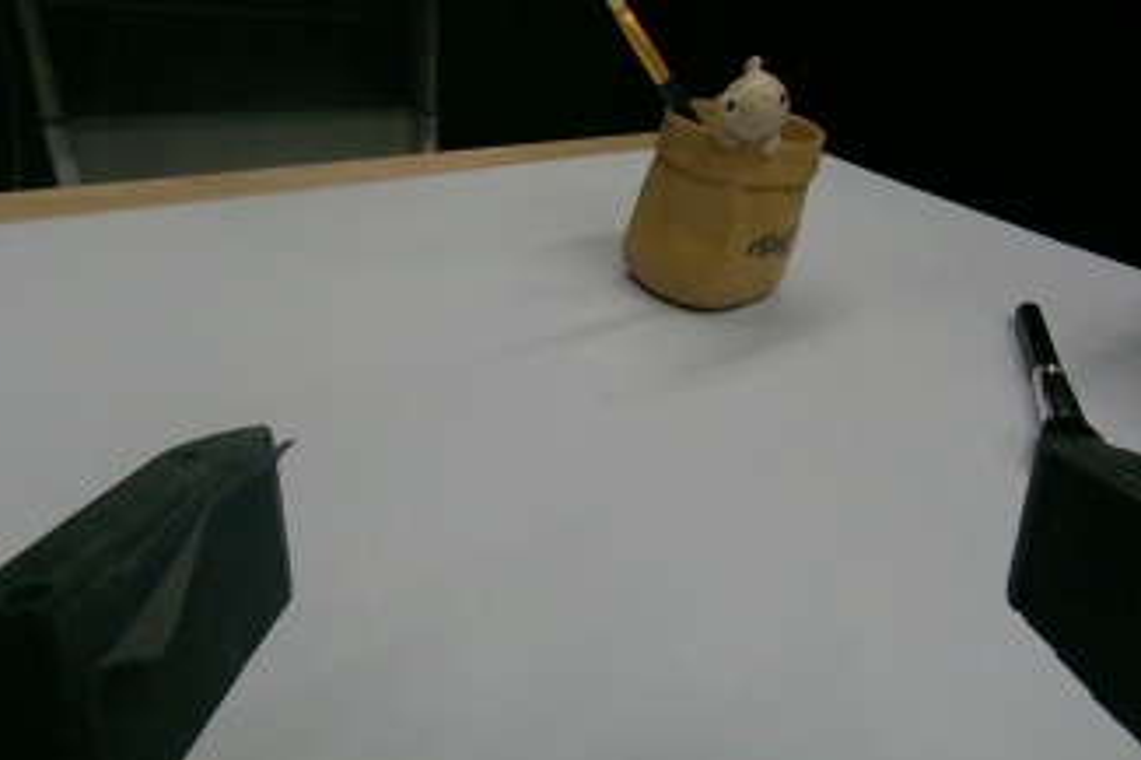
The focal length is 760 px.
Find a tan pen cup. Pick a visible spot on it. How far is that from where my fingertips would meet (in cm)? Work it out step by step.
Where the fingertips would meet: pixel (636, 471), depth ≈ 11.4 cm
Tan pen cup: pixel (715, 215), depth ≈ 32.7 cm
Forward = object depth − fingertip depth = 32.7 − 11.4 = 21.3 cm
Right of the fingertips ≈ 5.3 cm
Down from the fingertips ≈ -9.6 cm
Distance = √(forward² + right² + down²) = √(21.3² + 5.3² + (-9.6)²) = 24.0 cm
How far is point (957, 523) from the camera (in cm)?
25.0
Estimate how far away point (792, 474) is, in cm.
26.2
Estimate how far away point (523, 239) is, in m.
0.40
